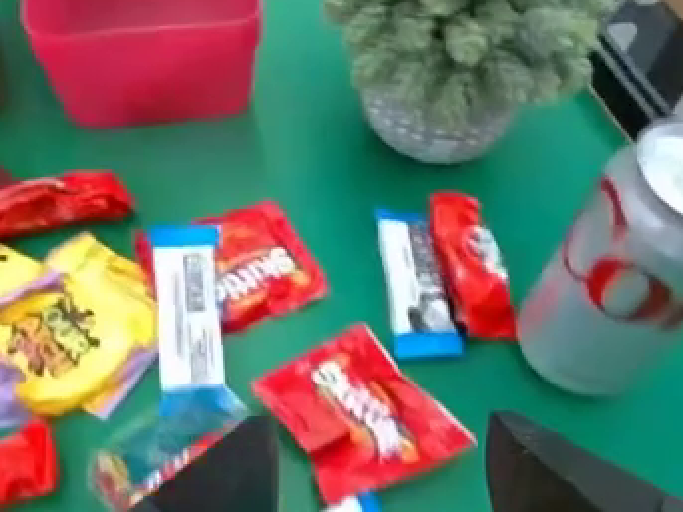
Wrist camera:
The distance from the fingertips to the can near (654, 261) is 17 centimeters.
